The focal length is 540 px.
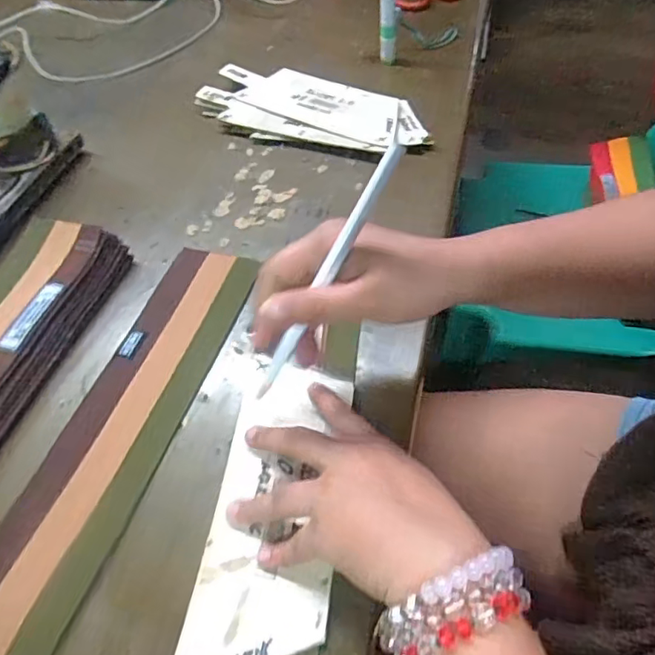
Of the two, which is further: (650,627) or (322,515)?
(650,627)

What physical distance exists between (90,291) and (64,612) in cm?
22.2

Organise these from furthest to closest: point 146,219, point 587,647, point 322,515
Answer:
point 146,219 → point 587,647 → point 322,515

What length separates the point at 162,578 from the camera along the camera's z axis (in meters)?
0.350

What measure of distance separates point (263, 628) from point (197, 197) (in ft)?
1.200

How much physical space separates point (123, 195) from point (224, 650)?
406 mm

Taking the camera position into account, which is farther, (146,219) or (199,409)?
(146,219)

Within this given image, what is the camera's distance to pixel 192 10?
784mm

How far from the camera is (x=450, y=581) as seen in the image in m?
0.245

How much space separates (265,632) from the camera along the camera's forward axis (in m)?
0.322

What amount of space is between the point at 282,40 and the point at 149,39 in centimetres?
21.8

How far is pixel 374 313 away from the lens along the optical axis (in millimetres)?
284

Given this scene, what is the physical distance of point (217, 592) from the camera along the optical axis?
33.5 cm

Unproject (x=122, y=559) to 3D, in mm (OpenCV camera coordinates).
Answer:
(-121, 134, 357)

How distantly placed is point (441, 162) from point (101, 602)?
448 mm

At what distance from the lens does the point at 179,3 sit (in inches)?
30.66

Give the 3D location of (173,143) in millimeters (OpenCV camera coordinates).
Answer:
(-168, -207, 584)

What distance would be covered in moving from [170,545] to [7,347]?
191mm

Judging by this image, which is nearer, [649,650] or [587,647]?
[649,650]

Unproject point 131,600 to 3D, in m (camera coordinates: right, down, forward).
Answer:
(-0.110, 0.152, 0.346)

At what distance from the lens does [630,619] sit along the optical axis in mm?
354

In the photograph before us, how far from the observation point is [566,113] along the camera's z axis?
1613 millimetres

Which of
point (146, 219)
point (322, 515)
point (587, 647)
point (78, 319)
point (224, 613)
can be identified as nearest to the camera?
point (322, 515)
